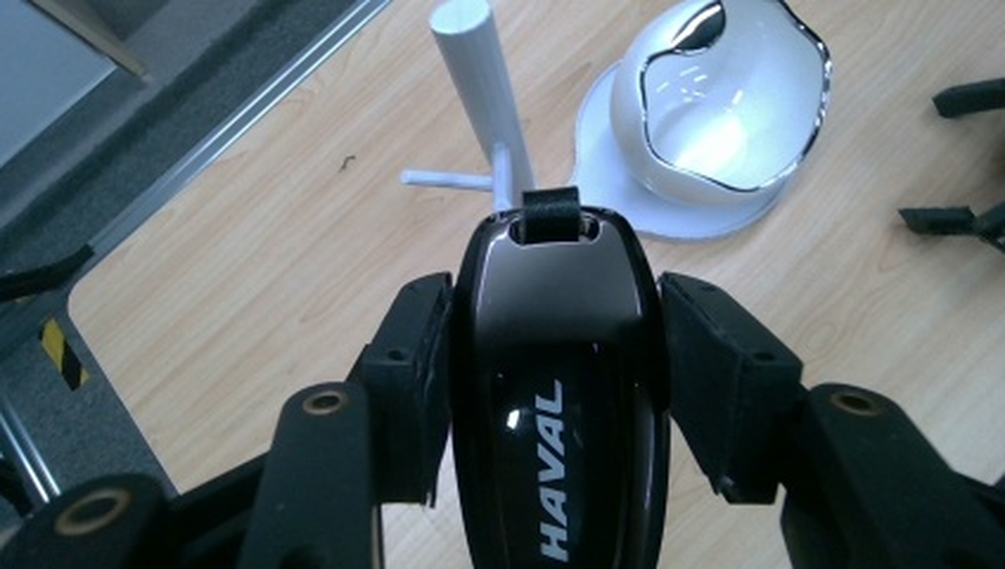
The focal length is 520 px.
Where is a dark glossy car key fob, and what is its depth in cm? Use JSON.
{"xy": [560, 397], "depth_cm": 9.1}
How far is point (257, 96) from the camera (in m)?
1.192
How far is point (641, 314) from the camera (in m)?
0.093
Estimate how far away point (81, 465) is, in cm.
109.6
